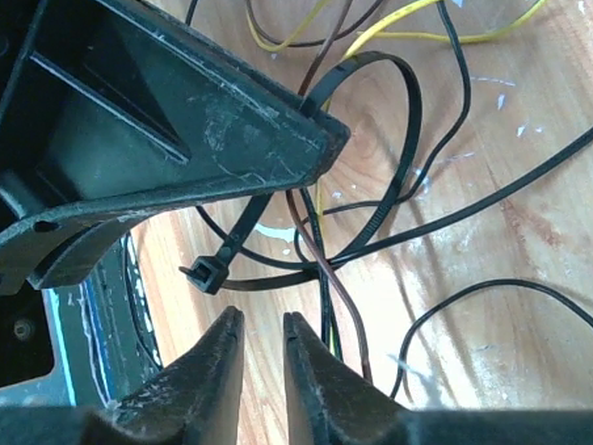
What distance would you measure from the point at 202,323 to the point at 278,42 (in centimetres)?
13.6

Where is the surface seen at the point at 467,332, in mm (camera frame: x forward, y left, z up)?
(161, -53, -35)

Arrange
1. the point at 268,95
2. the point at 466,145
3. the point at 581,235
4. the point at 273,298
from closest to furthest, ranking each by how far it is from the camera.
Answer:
the point at 268,95 → the point at 581,235 → the point at 466,145 → the point at 273,298

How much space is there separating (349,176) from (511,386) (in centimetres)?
8.9

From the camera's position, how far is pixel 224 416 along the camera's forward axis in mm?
83

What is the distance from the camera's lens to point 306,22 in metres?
0.207

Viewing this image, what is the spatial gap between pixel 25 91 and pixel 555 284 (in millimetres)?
153

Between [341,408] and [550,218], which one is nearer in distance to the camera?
[341,408]

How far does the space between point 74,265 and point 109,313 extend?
0.530 feet

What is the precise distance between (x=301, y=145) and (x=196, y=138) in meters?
0.027

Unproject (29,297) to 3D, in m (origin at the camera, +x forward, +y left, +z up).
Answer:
(0.196, 0.107, -0.030)

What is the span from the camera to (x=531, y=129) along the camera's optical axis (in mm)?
150

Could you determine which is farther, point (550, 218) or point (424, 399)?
point (424, 399)

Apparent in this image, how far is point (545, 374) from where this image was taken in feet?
0.479

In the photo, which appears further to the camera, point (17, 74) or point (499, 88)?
point (499, 88)

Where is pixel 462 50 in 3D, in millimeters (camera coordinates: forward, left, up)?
(164, -51, 53)

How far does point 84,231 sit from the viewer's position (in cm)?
15.8

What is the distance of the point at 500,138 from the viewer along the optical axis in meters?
0.156

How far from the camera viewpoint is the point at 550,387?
0.145m

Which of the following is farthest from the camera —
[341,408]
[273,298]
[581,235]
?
[273,298]

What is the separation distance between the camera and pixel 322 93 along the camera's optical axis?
0.402 feet

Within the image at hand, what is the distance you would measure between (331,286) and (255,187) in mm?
87

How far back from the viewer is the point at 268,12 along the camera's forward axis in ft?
0.726
